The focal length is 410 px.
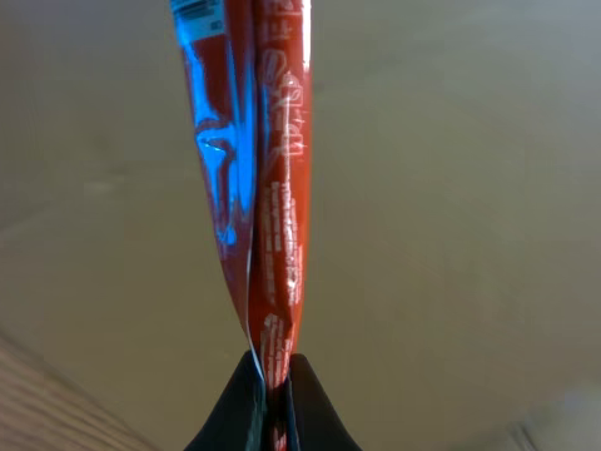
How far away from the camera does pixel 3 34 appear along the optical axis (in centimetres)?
17.9

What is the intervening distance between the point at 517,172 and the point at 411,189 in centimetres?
9.4

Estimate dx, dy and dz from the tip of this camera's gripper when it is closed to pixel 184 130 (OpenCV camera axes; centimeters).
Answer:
(-6.2, -8.9, 13.6)

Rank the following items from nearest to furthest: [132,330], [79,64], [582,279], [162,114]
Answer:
[79,64] < [162,114] < [132,330] < [582,279]

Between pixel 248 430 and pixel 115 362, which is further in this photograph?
pixel 115 362

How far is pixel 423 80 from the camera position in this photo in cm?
25.8

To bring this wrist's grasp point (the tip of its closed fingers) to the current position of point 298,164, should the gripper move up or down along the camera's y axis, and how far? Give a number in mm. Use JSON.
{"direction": "up", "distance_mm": 46}

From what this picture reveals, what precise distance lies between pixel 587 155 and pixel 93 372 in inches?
17.14

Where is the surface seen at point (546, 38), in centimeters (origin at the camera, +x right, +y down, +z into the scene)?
(15.8, -12.0, 26.6)

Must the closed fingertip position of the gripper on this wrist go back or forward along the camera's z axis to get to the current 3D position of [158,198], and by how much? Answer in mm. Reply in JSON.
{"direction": "forward", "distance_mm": 154}

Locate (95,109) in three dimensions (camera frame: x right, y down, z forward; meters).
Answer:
(-0.109, -0.062, 0.210)

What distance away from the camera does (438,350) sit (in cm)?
45.0

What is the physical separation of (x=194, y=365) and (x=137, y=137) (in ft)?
0.687

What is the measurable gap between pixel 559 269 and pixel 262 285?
444mm

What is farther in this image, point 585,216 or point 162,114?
point 585,216

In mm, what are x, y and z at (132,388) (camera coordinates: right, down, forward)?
(-143, 139, 338)

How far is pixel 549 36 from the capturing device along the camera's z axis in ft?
0.875

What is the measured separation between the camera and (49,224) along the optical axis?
9.30 inches

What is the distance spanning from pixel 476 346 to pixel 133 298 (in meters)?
0.377

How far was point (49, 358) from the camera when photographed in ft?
0.905

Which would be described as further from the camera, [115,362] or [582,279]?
[582,279]

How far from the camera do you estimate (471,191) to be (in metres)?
0.326

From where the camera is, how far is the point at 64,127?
209 millimetres

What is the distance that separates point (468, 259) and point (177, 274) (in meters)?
0.256

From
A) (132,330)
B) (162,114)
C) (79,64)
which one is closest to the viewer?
(79,64)

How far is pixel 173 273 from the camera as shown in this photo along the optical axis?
0.285 metres

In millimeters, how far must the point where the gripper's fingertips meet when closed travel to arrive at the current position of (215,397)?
323
